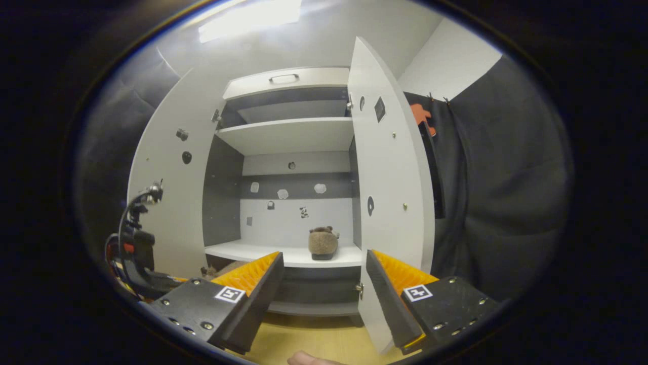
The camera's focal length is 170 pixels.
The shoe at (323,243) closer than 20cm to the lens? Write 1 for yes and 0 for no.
0

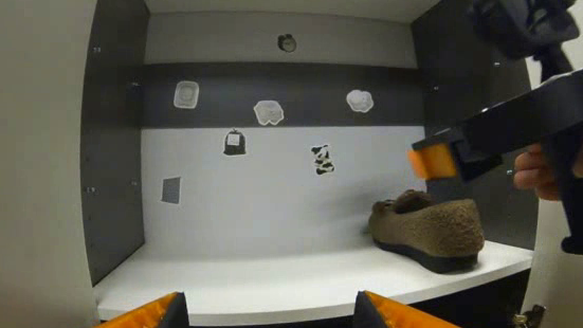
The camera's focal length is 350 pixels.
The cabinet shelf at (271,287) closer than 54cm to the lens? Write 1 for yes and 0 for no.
1

